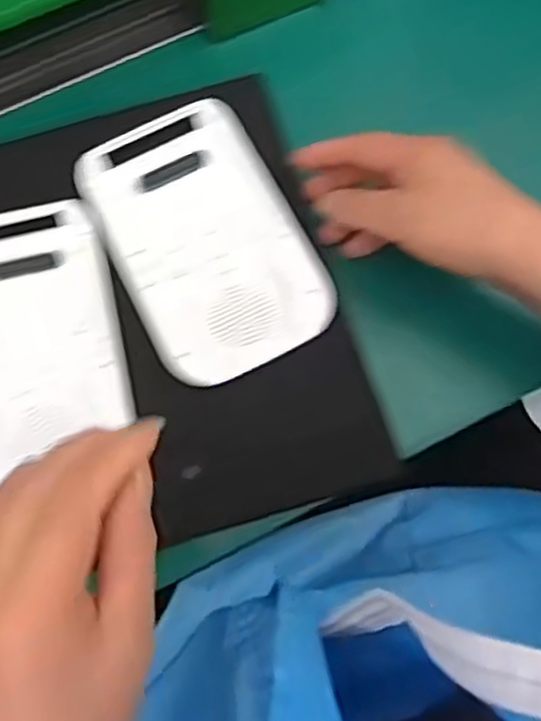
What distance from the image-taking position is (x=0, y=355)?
15.64 inches

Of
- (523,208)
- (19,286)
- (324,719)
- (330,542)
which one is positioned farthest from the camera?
(330,542)

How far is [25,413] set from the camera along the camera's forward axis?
1.294ft

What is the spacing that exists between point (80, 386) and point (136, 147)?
145mm

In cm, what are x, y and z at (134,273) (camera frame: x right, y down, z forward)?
(-7.7, -5.0, 40.4)

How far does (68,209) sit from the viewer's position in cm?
40.7

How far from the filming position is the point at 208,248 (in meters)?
0.421

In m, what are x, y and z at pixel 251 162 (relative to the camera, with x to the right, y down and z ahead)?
(-0.011, -0.118, 0.422)

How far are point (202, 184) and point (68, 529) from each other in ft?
0.770

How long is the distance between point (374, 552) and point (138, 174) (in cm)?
26.6

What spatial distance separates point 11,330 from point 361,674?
246 mm

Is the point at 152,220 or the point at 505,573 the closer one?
the point at 505,573

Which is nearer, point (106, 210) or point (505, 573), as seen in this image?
point (505, 573)

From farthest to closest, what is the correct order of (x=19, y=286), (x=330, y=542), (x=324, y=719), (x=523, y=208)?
(x=330, y=542) → (x=19, y=286) → (x=523, y=208) → (x=324, y=719)

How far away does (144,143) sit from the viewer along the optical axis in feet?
1.378

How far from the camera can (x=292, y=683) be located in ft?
0.905

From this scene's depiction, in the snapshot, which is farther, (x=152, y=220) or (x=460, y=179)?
(x=152, y=220)

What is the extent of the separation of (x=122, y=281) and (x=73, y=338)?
43mm

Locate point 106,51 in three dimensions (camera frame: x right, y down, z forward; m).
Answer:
(-0.115, -0.216, 0.477)

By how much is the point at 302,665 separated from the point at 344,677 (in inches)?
3.84

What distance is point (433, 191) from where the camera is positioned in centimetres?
35.8

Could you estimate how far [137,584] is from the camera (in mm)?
279

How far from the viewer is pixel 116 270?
0.403 meters
